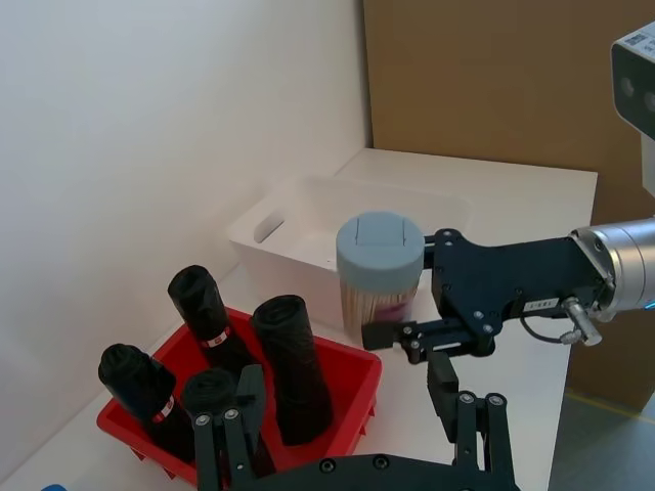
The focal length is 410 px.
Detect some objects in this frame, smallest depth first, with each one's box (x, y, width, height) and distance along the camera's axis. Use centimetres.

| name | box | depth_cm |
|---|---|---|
| blue plastic cap | [337, 212, 88, 83] | 23.1 |
| black garbage bag roll | [181, 368, 94, 110] | 29.0 |
| black garbage bag roll | [98, 344, 96, 118] | 33.6 |
| black garbage bag roll | [251, 295, 82, 151] | 33.8 |
| black garbage bag roll | [168, 265, 89, 113] | 38.7 |
| red plastic bin | [97, 309, 285, 176] | 42.9 |
| white plastic bin | [228, 176, 243, 150] | 66.8 |

